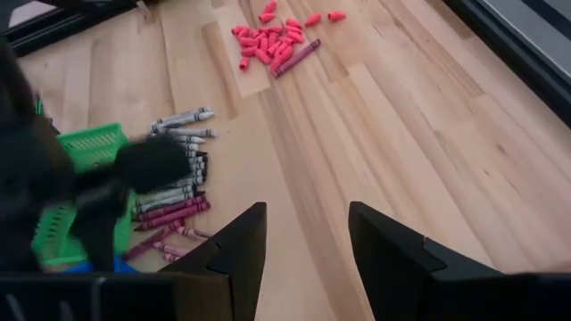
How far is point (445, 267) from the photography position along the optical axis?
6.0 cm

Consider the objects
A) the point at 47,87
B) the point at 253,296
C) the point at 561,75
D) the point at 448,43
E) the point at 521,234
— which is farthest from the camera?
the point at 47,87

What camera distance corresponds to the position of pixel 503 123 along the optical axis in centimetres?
29.3

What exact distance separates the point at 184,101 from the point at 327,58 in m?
0.204

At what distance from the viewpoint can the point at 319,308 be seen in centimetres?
25.5

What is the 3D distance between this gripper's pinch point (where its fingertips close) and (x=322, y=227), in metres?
0.185

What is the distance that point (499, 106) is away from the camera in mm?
302

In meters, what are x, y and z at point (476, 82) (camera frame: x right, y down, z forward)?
(0.216, -0.089, 0.320)

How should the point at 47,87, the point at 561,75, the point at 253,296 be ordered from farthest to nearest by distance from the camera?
1. the point at 47,87
2. the point at 561,75
3. the point at 253,296

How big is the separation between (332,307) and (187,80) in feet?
1.137

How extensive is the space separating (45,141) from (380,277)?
17.5 cm

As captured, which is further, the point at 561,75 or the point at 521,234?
the point at 561,75

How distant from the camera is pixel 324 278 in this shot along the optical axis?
10.46 inches

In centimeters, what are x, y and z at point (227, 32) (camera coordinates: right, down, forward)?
(-8.5, -20.1, 44.6)

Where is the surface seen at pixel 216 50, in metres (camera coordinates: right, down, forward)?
(-0.099, -0.168, 0.433)

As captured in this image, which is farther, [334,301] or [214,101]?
[214,101]

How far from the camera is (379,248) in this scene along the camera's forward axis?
0.265 feet

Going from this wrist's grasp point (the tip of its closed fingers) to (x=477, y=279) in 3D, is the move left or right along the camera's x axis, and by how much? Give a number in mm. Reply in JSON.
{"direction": "right", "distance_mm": 22}

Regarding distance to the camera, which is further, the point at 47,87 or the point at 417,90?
the point at 47,87

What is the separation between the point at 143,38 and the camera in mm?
486

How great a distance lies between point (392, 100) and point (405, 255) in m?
0.297

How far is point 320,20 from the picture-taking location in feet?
1.359

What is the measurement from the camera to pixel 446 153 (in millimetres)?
292

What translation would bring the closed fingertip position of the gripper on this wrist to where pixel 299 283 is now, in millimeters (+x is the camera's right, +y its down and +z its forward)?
(5, 94, 159)

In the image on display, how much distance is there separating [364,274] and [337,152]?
23.3cm

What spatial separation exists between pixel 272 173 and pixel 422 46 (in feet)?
0.797

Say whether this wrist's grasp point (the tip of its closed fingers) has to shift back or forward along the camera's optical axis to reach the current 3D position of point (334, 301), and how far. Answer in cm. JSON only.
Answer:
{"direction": "forward", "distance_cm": 14.6}
